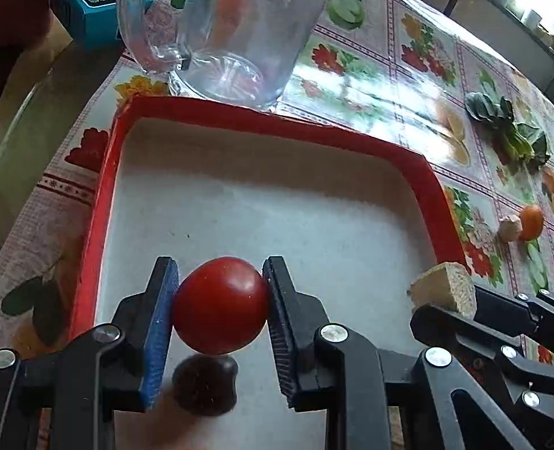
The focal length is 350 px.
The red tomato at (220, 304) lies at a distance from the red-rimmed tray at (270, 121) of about 127 mm.
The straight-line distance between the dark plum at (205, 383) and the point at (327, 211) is 127 mm.
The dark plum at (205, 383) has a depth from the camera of 123 mm.
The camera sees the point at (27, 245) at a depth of 136 mm.
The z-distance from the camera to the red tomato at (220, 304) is 104 mm.
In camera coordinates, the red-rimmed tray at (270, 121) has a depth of 198 mm.
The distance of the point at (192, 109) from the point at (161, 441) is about 167 mm.
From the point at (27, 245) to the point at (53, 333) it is 46 mm.
